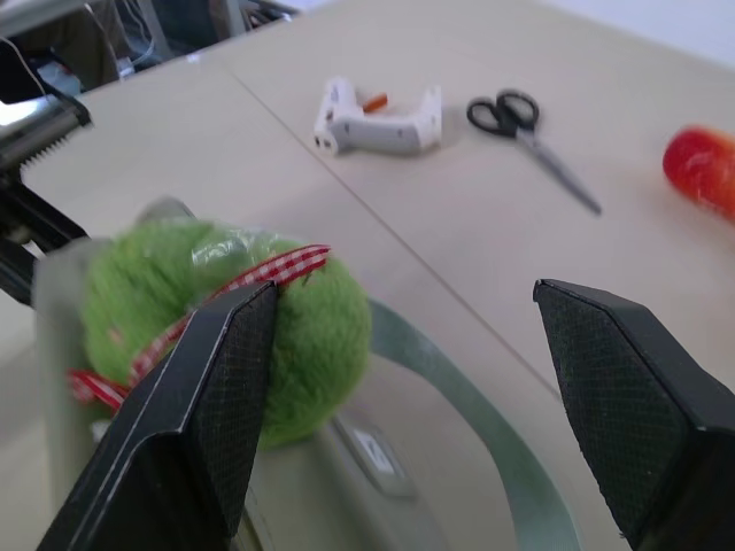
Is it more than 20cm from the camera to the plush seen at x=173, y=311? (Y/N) N
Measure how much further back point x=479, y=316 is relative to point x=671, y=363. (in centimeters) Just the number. 24.2
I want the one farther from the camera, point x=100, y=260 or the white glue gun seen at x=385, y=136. white glue gun seen at x=385, y=136
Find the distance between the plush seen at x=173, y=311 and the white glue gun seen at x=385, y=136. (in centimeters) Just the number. 35.1
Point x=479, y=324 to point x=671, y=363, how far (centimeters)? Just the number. 24.0
